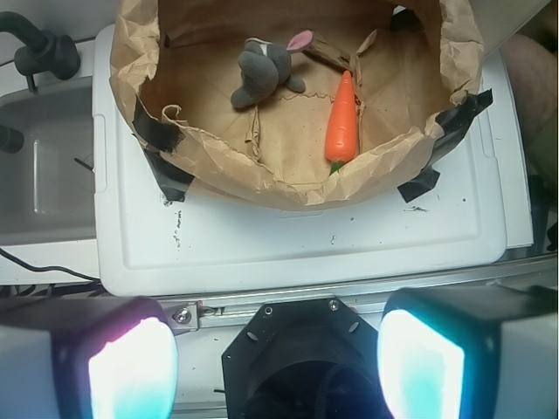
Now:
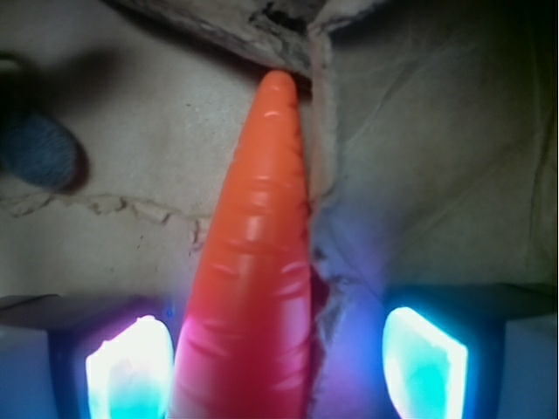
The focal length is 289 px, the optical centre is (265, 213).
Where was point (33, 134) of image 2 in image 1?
[296, 79]
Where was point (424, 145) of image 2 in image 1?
[376, 74]
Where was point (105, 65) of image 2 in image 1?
[306, 65]
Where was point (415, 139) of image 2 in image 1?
[374, 73]
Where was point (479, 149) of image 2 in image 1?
[388, 74]
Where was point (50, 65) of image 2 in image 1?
[292, 65]
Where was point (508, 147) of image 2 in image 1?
[395, 73]
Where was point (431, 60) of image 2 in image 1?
[375, 58]
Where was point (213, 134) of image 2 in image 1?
[332, 78]
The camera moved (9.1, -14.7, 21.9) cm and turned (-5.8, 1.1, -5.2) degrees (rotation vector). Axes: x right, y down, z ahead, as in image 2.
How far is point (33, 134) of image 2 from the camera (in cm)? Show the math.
Match in image 1: (296, 79)
Lens distortion: too large to triangulate
Depth by eye ≈ 6.0 cm
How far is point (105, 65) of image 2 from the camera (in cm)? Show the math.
Match in image 1: (306, 65)
Lens distortion: too large to triangulate
Depth by eye ≈ 6.5 cm
